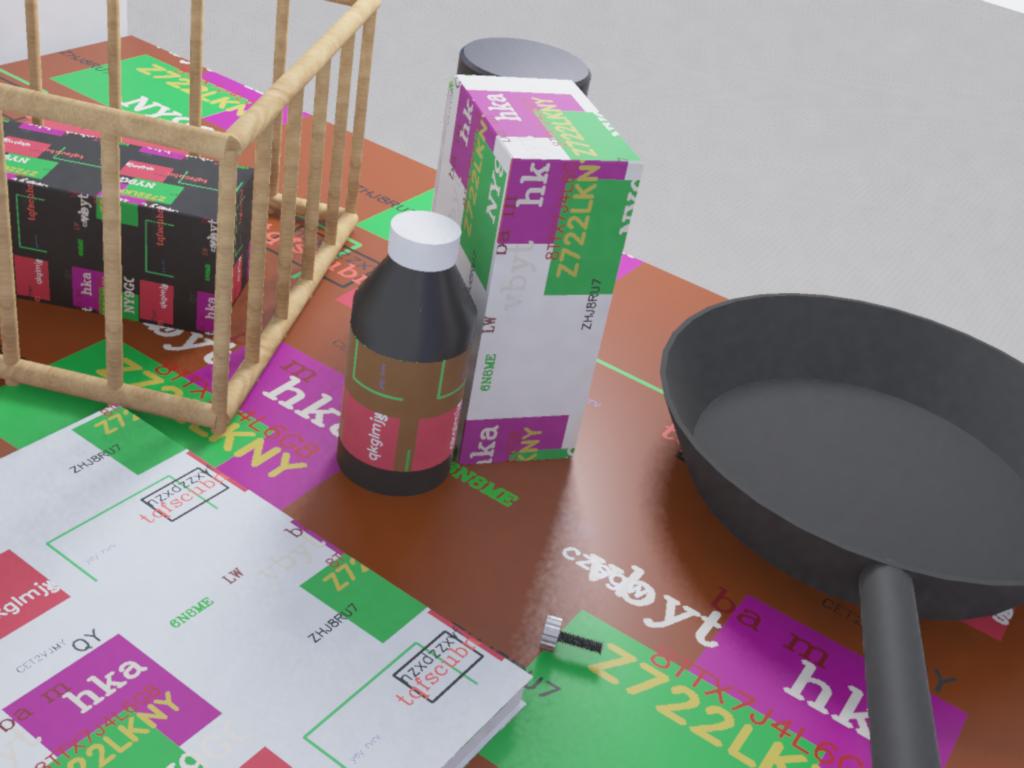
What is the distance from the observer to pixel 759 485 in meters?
0.608

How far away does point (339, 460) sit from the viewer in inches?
22.45

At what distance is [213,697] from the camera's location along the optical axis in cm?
42.9

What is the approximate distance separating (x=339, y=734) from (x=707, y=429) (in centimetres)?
29.0

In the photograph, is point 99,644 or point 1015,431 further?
point 1015,431

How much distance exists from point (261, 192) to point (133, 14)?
2652 millimetres

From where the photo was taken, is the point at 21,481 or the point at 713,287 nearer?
the point at 21,481

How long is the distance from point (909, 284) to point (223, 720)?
86.85 inches

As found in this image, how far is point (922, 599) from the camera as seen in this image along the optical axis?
1.735 feet

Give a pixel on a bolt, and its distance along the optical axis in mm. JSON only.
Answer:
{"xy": [557, 635], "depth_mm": 487}

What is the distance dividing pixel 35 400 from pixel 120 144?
16.2cm

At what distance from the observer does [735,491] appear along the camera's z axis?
540 mm

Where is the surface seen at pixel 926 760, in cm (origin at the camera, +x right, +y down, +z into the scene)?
(13.3, 12.1, 39.0)

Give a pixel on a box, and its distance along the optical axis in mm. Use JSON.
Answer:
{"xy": [533, 256], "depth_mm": 530}

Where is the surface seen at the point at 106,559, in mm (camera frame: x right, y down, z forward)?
(-159, 69, 476)

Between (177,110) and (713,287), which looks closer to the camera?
(177,110)

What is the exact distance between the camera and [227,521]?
505 millimetres

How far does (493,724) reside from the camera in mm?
455

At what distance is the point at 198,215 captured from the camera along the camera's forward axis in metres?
0.607
